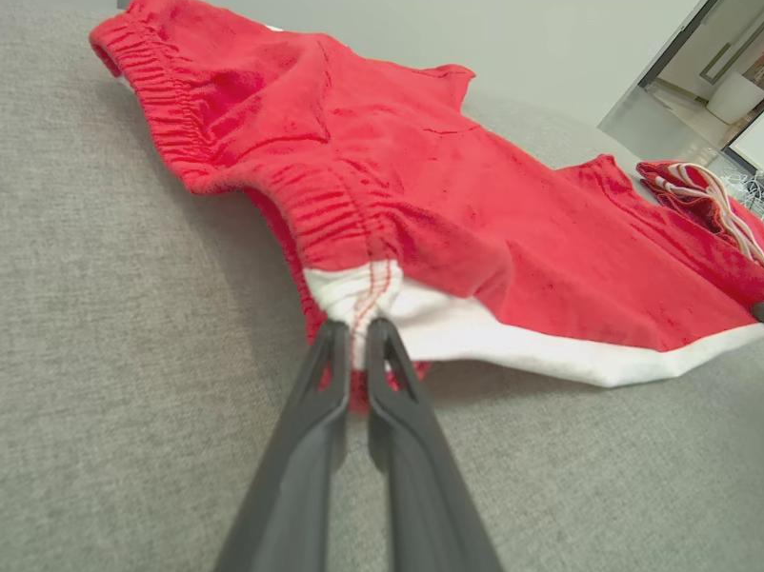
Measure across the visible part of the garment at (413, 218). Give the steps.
Real size ≈ 29.5 cm
Edges: (98, 26), (670, 376)
Size in the image = √((670 − 98)² + (376 − 26)²) = 671 px
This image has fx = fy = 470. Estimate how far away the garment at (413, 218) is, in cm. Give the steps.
Distance from the camera = focal length × real size / size in the image = 470 × 29.5 / 671 = 20.7 cm
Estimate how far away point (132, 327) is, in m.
0.128
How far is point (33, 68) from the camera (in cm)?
18.7
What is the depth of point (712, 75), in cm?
377.7
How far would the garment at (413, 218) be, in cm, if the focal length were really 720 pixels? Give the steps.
Distance from the camera = focal length × real size / size in the image = 720 × 29.5 / 671 = 31.7 cm
